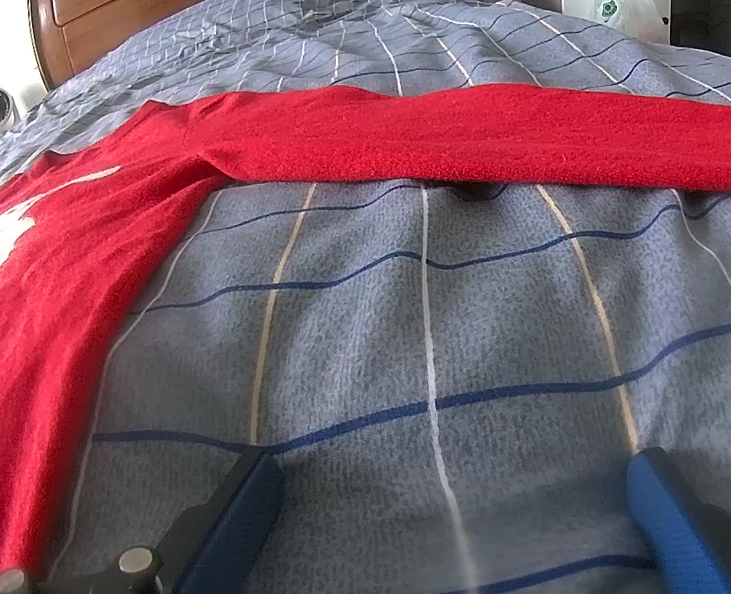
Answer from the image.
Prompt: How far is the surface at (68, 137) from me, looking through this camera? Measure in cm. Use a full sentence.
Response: The surface at (68, 137) has a depth from the camera of 53.7 centimetres.

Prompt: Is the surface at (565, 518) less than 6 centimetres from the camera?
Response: no

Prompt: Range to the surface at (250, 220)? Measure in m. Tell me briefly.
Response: The surface at (250, 220) is at a depth of 0.196 metres.

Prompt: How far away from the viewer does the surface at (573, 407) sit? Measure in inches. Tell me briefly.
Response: The depth of the surface at (573, 407) is 3.8 inches.

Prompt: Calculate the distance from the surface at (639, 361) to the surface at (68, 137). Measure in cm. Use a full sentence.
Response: The segment joining the surface at (639, 361) and the surface at (68, 137) has a length of 66.7 centimetres.

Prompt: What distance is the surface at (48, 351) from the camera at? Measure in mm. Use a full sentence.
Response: From where the picture was taken, the surface at (48, 351) is about 136 millimetres away.

